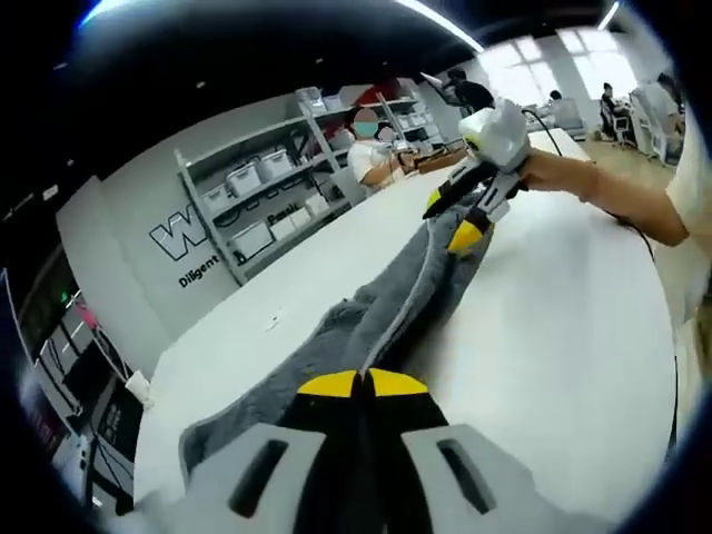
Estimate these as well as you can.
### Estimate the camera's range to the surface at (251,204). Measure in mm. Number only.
2504

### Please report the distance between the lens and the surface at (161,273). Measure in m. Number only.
1.817

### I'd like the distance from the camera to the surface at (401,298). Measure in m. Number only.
0.302

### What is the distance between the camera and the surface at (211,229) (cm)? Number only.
169.6

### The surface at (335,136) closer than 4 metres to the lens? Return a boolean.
true

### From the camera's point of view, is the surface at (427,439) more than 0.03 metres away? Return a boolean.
true

